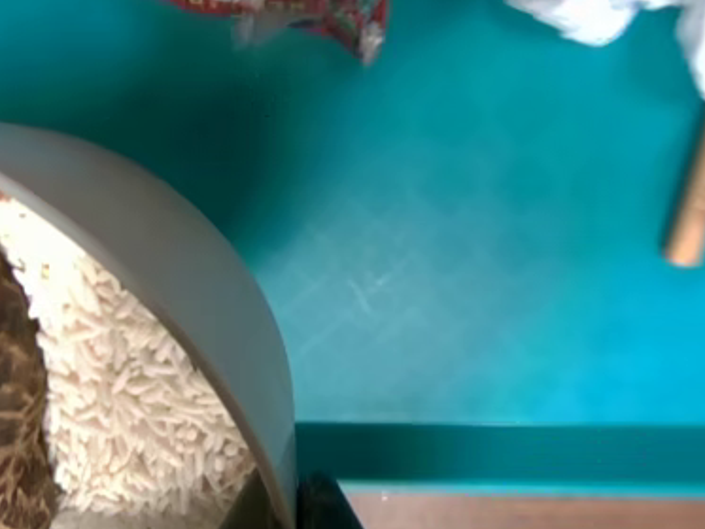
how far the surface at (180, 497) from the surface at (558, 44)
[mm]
124 millimeters
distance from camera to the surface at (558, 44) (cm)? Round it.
14 centimeters
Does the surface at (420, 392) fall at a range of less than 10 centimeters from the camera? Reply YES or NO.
NO
